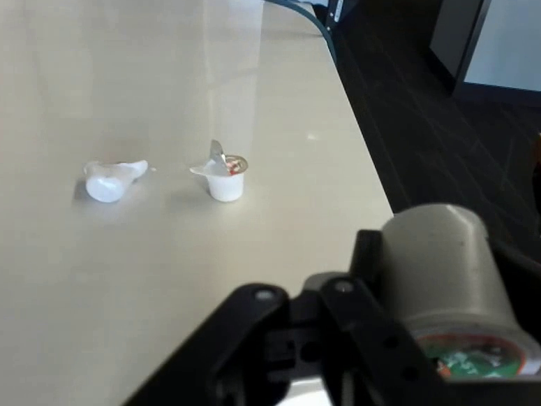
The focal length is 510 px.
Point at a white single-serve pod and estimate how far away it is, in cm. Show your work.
Position in the image: (108, 179)
Endpoints: (115, 163), (116, 200)
Apparent size = √((116 - 115)² + (200 - 163)²) = 37 px
Real size ≈ 3.0 cm
Distance = focal length · real size / apparent size = 510 · 3.0 / 37 = 41.4 cm
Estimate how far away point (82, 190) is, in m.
0.409
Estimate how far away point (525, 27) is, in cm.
253.3
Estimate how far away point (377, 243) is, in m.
0.165
